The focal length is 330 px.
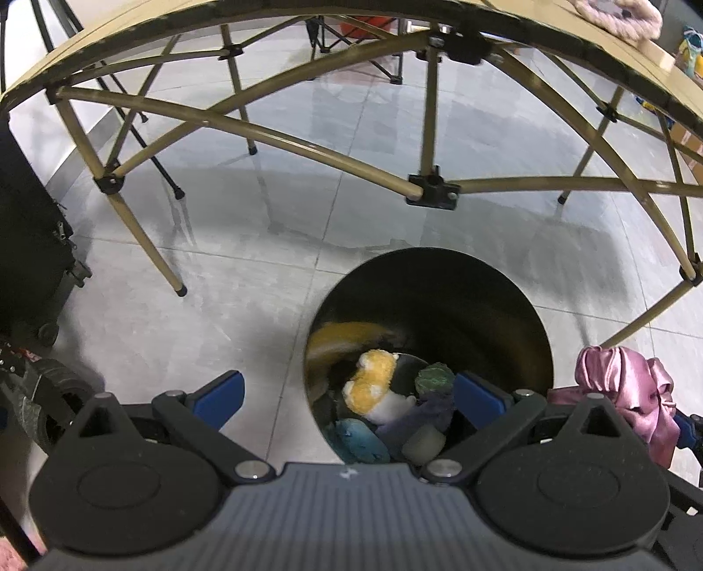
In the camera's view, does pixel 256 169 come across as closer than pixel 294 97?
Yes

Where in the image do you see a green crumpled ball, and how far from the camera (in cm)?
(434,380), 46.1 cm

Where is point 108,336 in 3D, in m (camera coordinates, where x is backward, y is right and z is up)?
(-0.537, -0.500, -0.087)

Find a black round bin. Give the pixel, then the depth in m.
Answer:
(505, 302), 0.298 m

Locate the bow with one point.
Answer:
(628,387)

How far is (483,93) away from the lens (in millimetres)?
964

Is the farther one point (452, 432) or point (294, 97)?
point (294, 97)

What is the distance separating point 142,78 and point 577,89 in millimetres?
2229

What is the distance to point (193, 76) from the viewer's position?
1075mm

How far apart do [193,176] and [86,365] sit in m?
0.531

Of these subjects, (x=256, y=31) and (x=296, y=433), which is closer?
(x=296, y=433)

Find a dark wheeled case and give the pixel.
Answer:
[31,245]

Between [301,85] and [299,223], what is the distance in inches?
25.41

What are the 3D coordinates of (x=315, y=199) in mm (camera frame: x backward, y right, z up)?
(-692, -77, 207)

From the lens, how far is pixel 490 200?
2.288 ft

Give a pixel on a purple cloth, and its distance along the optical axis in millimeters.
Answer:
(428,415), 438 millimeters

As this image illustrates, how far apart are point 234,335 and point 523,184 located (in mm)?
492

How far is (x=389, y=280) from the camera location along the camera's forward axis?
335 mm

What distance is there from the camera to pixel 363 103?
89.0cm

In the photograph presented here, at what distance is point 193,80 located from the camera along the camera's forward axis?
41.36 inches

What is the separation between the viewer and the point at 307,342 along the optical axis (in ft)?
0.839

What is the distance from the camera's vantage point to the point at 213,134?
83.0cm
